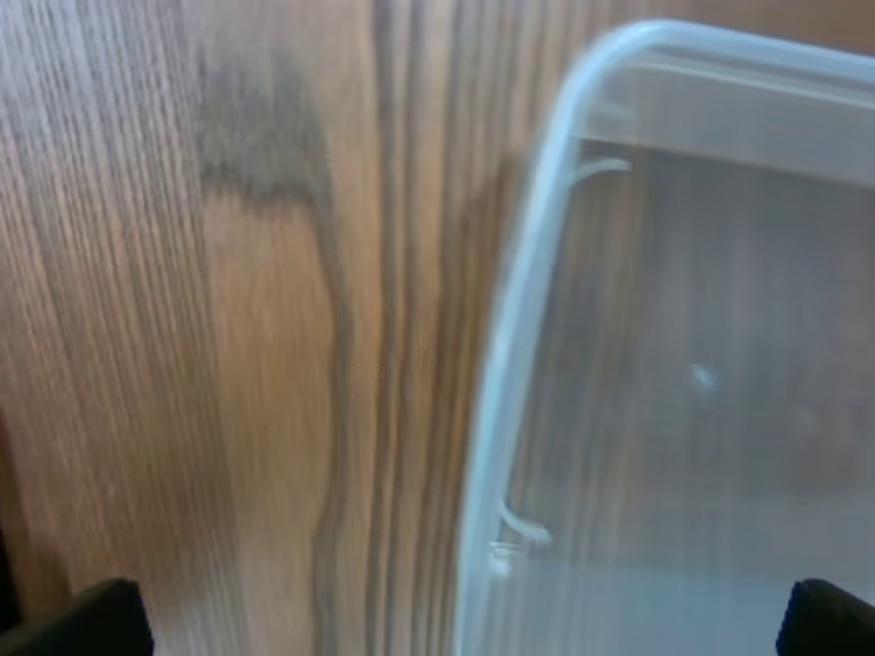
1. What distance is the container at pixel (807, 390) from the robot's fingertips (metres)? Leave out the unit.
0.219
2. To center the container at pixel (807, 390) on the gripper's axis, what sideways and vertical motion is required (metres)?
0.134 right / 0.050 down
